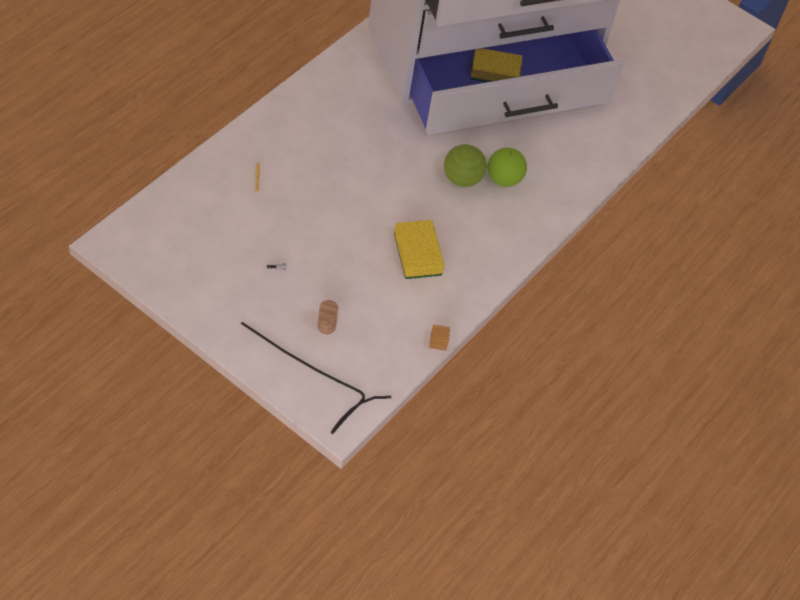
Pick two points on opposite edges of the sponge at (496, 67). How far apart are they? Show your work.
Real span: about 10.0 cm
Opposite edges: (472, 63), (520, 71)
Span in the image = sqrt((520 - 472)^2 + (71 - 63)^2) = 49 px
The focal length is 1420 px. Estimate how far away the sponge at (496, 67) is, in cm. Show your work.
Depth = focal length * real span / span in the image = 1420 * 10.0 / 49 = 289.8 cm
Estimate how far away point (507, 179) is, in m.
2.72
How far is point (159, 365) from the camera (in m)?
3.54
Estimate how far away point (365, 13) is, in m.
4.34
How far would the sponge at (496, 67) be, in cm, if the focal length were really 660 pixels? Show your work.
Depth = focal length * real span / span in the image = 660 * 10.0 / 49 = 134.7 cm
